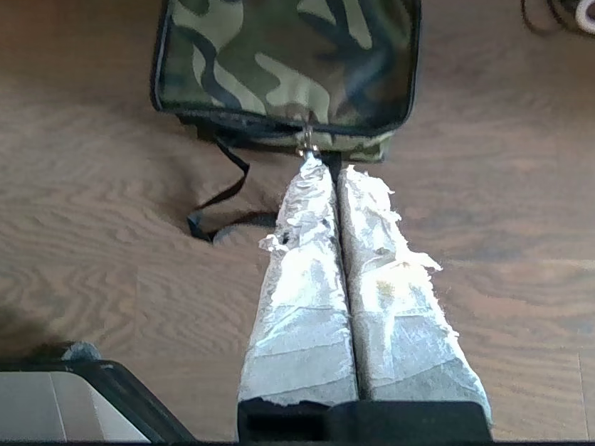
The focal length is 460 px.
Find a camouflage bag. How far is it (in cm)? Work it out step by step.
Position in the image: (286, 52)
Opposite edges: (151, 102), (412, 108)
Span in pixels = √((412 − 151)² + (108 − 102)²) = 261 px
Physical span ≈ 30.1 cm
Distance = focal length × physical span ÷ span in pixels = 460 × 30.1 ÷ 261 = 53.0 cm
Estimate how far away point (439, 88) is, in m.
0.695
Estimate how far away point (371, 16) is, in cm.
54.0
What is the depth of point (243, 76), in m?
0.528
